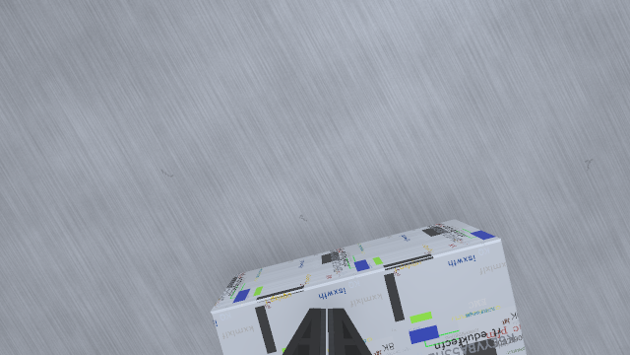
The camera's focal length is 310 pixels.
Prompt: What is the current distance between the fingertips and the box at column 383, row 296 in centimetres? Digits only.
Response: 2.4

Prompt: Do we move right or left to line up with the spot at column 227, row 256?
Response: left

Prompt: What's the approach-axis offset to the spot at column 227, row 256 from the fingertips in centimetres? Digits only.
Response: 4.3

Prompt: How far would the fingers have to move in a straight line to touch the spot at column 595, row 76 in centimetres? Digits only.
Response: 18.0

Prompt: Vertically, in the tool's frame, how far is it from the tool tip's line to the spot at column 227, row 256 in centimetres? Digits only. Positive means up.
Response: 0.6

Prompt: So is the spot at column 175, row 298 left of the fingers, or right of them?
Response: left

